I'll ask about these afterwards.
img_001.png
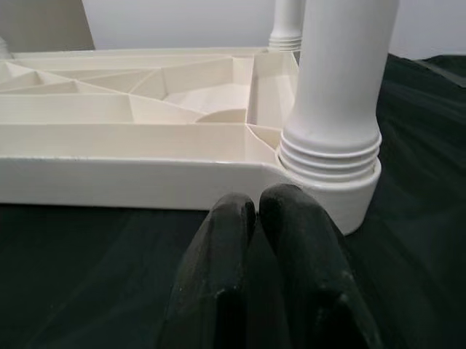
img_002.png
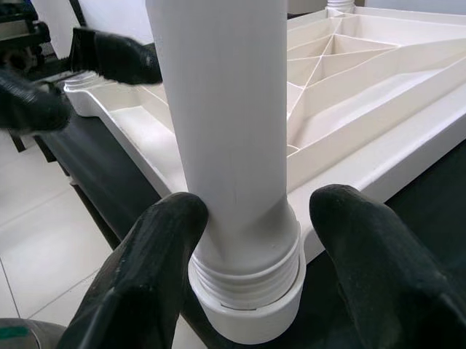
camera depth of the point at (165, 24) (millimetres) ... 73
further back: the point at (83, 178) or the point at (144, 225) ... point at (83, 178)
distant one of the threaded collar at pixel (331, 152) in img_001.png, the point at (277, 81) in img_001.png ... point at (277, 81) in img_001.png
